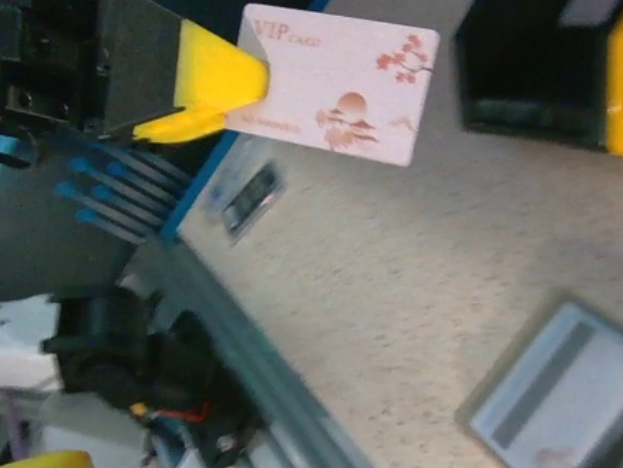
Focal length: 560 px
Measure the straight-line distance from the spot at pixel (389, 130) to the spot at pixel (319, 315). [meters] Round it. Format: JSON -> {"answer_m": 0.27}
Of the spot at pixel (457, 441) and the spot at pixel (319, 315), which lies nearer to the camera? Format: JSON -> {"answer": "spot at pixel (457, 441)"}
In this image, which is closer: the spot at pixel (241, 202) or the spot at pixel (389, 130)? Format: JSON -> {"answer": "spot at pixel (389, 130)"}
Compute the norm of the vector from the spot at pixel (457, 441) to the spot at pixel (157, 270). [meters] Round it. Format: JSON -> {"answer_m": 0.50}
